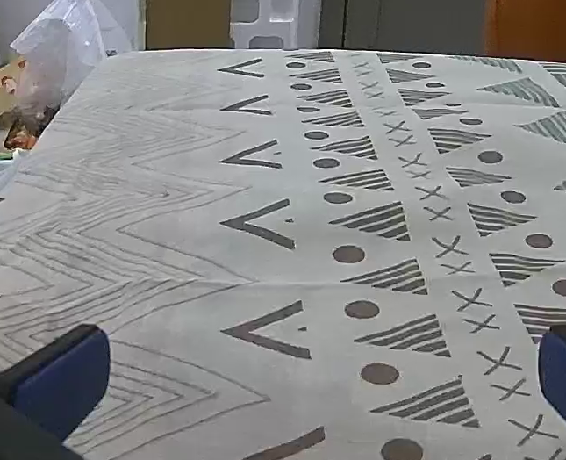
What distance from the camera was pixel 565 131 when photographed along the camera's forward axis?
50.8 cm

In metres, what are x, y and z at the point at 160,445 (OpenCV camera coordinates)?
(-0.053, 0.092, 0.266)

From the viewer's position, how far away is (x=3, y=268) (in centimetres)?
35.6

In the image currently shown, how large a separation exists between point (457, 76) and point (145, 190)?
335mm

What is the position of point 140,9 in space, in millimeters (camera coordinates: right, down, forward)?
(-405, -609, 1724)

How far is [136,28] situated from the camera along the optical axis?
5.838ft

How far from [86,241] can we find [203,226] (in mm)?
71

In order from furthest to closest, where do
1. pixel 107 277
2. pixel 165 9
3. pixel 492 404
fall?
pixel 165 9 > pixel 107 277 > pixel 492 404

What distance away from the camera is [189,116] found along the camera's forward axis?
517mm

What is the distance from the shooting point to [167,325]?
326 millimetres

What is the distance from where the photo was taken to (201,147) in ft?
1.564

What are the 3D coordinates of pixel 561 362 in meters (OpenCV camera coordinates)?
(0.057, 0.028, 0.125)

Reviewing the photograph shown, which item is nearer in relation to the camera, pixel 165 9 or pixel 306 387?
pixel 306 387

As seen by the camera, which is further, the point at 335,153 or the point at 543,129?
the point at 543,129

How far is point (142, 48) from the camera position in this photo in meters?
1.776

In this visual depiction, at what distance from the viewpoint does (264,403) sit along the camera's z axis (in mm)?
290

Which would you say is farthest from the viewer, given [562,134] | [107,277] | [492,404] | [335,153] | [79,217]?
[562,134]

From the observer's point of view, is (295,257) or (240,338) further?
(295,257)

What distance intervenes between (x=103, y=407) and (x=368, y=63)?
44.5cm

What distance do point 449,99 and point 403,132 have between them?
88 millimetres

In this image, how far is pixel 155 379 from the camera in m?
0.297

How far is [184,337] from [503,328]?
0.166 meters

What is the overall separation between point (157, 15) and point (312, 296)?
1.560m
